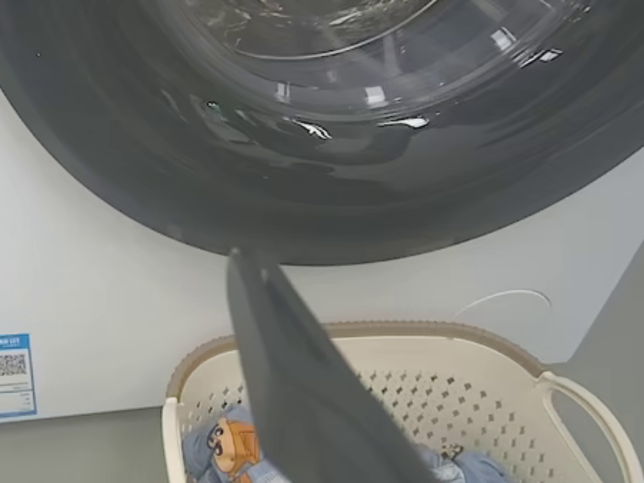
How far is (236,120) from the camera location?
44.1 cm

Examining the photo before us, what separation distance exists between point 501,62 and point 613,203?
201mm

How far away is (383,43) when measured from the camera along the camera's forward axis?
1.634ft

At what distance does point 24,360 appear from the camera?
20.55 inches

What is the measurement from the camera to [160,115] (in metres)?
0.410

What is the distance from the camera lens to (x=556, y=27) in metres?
0.480

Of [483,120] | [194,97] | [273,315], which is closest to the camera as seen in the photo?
[273,315]

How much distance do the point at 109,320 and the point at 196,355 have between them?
0.069 m

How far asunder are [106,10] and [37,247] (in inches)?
7.09

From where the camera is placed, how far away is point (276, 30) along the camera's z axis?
1.511ft

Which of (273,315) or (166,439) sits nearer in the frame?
(273,315)

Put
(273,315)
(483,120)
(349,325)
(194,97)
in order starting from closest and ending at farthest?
1. (273,315)
2. (194,97)
3. (483,120)
4. (349,325)

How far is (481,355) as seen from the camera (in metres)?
0.610

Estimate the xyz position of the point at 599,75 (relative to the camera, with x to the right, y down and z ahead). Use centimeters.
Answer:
(16.7, -10.6, 49.8)

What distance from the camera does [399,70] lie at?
502mm

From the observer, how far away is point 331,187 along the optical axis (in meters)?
0.477

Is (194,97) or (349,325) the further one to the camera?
(349,325)

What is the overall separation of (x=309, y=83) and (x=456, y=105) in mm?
95

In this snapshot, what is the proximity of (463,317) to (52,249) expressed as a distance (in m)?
0.360

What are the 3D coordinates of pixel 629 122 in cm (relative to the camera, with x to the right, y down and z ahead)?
(18.9, -7.8, 51.7)

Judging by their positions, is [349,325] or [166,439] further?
[349,325]

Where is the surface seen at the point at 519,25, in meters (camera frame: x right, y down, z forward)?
(0.121, -0.138, 0.489)

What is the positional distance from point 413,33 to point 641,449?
0.435 m
